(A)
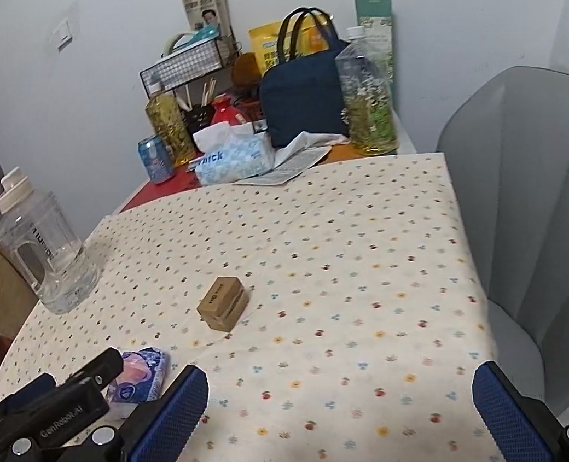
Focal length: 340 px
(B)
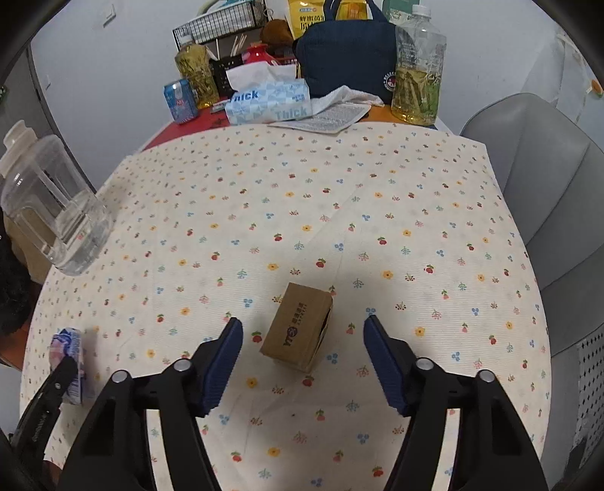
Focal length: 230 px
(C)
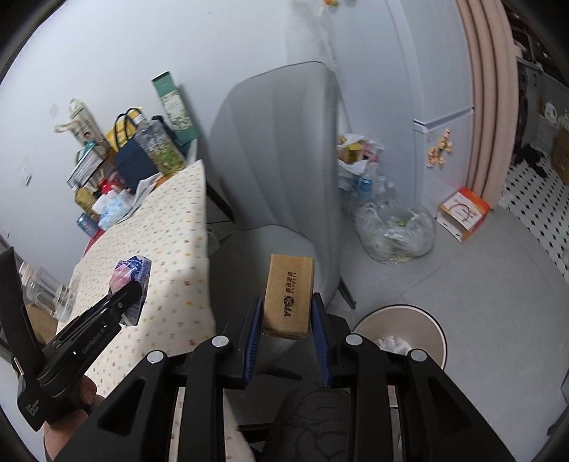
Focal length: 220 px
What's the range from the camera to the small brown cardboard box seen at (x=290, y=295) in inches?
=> 4.6 in
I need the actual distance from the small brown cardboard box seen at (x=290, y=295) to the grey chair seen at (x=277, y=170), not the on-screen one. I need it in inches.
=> 19.6 in
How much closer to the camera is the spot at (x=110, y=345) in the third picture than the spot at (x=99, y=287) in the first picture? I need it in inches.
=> 8.5 in
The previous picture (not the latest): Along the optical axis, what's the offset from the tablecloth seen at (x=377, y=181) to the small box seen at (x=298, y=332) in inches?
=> -4.2 in
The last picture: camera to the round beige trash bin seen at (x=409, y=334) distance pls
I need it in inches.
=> 20.4 in
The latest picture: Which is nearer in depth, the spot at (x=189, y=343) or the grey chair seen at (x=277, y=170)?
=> the spot at (x=189, y=343)
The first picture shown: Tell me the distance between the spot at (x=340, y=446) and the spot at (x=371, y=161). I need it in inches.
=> 17.3 in
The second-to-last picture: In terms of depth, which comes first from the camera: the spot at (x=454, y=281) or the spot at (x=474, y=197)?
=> the spot at (x=454, y=281)
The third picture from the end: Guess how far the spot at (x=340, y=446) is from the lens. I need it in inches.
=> 7.6 in
